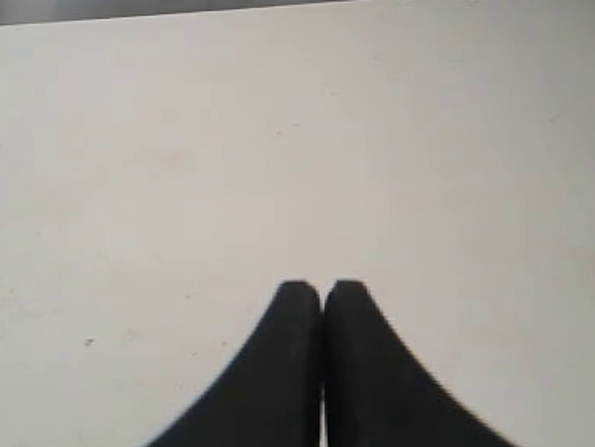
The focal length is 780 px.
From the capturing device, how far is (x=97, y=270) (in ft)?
1.35

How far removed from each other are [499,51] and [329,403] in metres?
0.50

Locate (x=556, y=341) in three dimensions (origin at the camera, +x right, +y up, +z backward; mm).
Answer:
(114, -51, -347)

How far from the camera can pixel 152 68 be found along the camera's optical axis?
58.6 cm

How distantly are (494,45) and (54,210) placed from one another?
331 mm

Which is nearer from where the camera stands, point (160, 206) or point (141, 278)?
point (141, 278)

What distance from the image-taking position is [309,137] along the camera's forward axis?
1.617 feet

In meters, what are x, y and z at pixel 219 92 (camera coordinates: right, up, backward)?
(-0.056, 0.093, -0.549)

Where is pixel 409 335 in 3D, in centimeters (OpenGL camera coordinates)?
(5.1, -5.0, -35.7)

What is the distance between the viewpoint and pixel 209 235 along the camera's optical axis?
0.42 m

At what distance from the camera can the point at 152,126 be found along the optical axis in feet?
1.71

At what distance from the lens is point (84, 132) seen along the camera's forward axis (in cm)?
52.2

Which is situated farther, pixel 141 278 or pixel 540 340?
pixel 141 278

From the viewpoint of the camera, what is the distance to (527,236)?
1.317 ft

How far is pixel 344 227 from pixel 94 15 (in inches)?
20.92

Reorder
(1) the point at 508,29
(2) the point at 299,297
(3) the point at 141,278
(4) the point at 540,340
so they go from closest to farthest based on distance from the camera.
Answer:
1. (2) the point at 299,297
2. (4) the point at 540,340
3. (3) the point at 141,278
4. (1) the point at 508,29

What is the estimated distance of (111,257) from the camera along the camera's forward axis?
1.373 feet

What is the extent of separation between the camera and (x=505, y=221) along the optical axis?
1.352 feet

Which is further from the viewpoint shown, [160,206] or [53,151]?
[53,151]

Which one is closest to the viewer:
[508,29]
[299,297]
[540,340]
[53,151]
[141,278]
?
[299,297]

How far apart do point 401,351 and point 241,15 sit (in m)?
0.59

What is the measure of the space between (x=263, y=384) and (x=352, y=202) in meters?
0.35

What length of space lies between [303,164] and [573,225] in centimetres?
15.9
